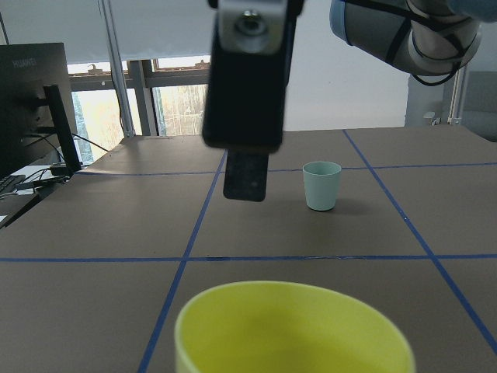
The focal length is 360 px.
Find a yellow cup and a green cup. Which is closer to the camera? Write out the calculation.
Yellow cup: pixel (251, 326), depth ≈ 15.3 cm
Green cup: pixel (321, 175), depth ≈ 70.3 cm
Compare the depths: 15.3 < 70.3
Closer to the camera: yellow cup
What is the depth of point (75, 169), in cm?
110.1
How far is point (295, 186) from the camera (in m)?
0.86
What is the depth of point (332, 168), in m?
0.74
